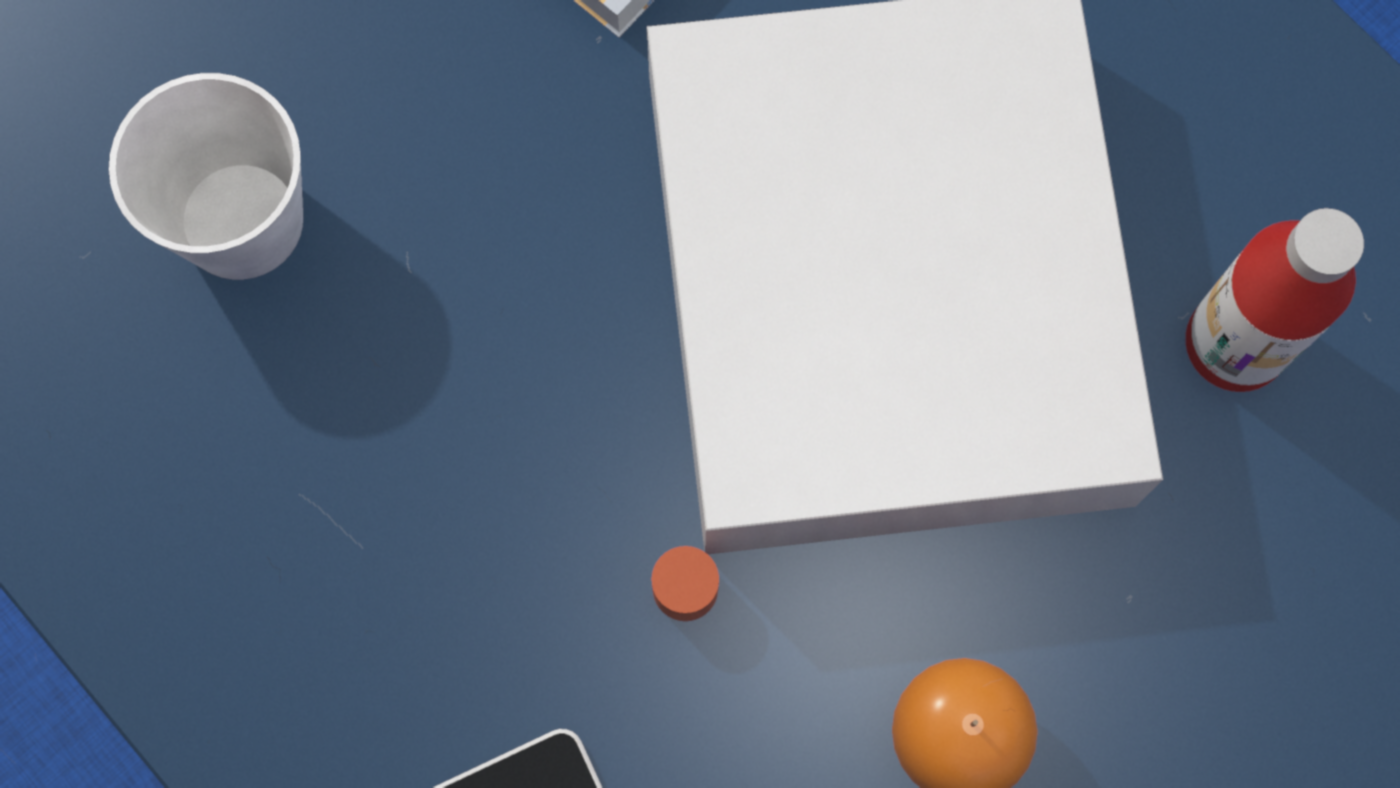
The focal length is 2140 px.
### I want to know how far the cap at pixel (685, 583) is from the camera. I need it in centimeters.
102.8 cm

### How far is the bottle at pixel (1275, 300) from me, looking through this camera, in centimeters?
96.4 cm

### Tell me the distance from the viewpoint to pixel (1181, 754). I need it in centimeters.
103.7 cm

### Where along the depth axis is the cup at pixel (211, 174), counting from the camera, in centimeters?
110.4 cm

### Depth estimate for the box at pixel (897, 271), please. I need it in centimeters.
102.8 cm

